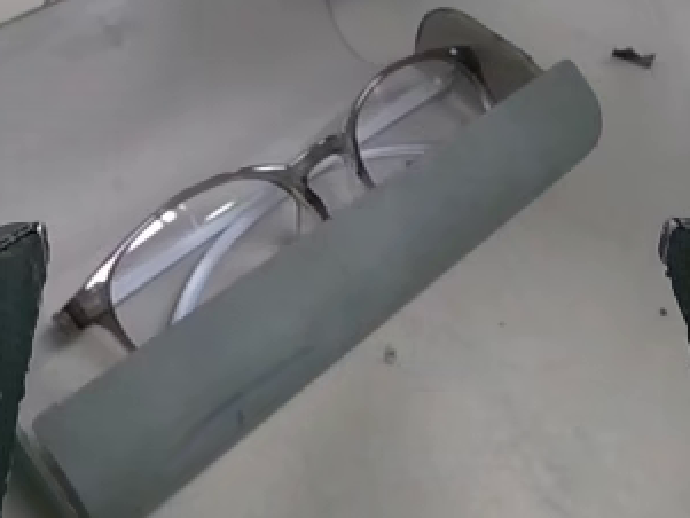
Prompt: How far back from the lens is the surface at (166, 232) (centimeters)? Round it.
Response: around 20 centimeters

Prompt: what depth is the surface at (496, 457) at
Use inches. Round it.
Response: around 7 inches

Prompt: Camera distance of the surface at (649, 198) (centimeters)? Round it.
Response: around 23 centimeters

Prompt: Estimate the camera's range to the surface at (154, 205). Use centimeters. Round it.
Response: around 21 centimeters

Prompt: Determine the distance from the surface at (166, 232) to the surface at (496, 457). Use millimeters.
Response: around 86 millimeters

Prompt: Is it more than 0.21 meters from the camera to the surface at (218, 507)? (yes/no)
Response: no

